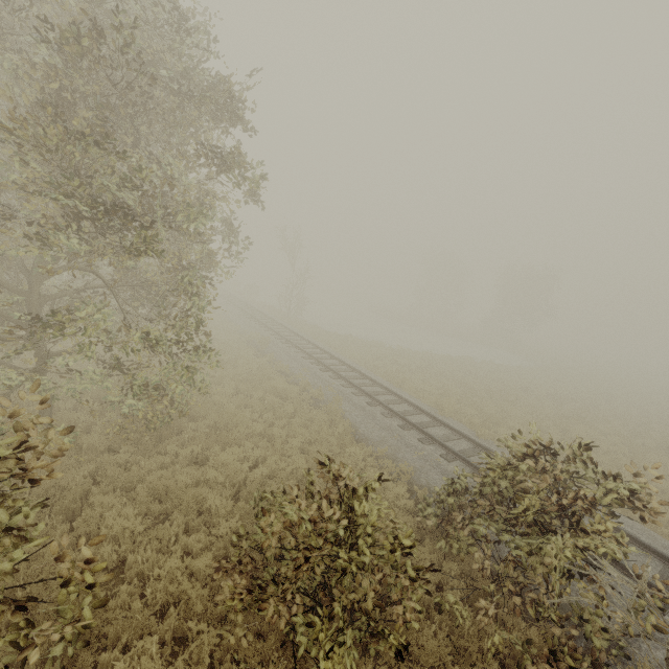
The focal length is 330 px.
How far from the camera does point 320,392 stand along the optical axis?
13.9m

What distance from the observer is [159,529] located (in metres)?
6.26

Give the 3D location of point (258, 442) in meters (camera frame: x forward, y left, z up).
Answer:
(10.27, 2.33, -3.32)

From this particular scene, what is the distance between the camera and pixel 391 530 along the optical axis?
497cm

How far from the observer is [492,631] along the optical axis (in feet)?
18.8

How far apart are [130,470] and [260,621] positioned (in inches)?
193

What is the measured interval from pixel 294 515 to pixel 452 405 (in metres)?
13.0

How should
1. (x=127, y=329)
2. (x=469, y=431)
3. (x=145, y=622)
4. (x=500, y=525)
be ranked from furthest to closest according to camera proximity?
(x=469, y=431) → (x=127, y=329) → (x=500, y=525) → (x=145, y=622)

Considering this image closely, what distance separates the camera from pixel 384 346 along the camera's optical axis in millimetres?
27750

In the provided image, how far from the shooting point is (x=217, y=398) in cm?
1191

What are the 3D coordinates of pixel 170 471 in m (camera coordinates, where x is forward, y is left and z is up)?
(7.69, 3.76, -3.16)

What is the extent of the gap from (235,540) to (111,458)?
4.76 metres

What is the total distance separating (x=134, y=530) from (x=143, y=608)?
6.85 ft

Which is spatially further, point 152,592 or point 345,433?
point 345,433

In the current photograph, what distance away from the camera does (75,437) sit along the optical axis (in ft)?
26.4

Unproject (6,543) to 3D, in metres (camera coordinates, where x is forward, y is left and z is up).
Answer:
(3.37, 3.30, -2.10)

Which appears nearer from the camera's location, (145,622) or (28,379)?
(145,622)

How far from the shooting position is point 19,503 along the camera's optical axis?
4.17 meters

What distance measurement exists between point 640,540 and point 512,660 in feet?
17.1

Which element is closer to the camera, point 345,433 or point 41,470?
point 41,470

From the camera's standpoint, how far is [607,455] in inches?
560

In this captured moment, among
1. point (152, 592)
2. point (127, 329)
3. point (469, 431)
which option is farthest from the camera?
point (469, 431)
